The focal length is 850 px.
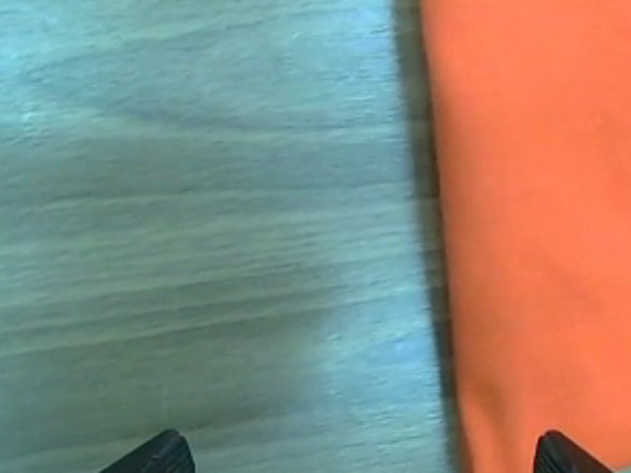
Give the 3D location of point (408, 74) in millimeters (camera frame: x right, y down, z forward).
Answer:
(22, -37, 201)

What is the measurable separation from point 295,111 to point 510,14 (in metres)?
0.052

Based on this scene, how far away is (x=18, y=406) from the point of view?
7.40 inches

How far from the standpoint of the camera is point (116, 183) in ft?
0.617

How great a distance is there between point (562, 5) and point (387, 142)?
50mm

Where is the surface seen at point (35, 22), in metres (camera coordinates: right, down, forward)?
(-0.055, -0.042, 0.182)

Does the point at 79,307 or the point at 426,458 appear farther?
the point at 426,458

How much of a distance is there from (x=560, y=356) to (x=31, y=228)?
0.125 metres

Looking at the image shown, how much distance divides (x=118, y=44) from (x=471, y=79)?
0.076 meters

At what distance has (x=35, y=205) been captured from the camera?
185 millimetres

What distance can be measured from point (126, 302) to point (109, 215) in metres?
0.019

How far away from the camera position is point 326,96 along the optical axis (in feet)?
0.646

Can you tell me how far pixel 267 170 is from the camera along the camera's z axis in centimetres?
19.5

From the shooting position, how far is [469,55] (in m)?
0.192

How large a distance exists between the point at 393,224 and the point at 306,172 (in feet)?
0.079

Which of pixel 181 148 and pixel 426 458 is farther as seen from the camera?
pixel 426 458

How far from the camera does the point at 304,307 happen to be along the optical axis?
0.201m

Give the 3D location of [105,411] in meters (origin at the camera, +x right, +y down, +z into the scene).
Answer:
(-0.047, 0.039, 0.192)

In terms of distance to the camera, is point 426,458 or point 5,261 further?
point 426,458

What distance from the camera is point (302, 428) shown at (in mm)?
204

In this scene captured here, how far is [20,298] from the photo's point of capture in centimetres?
18.6
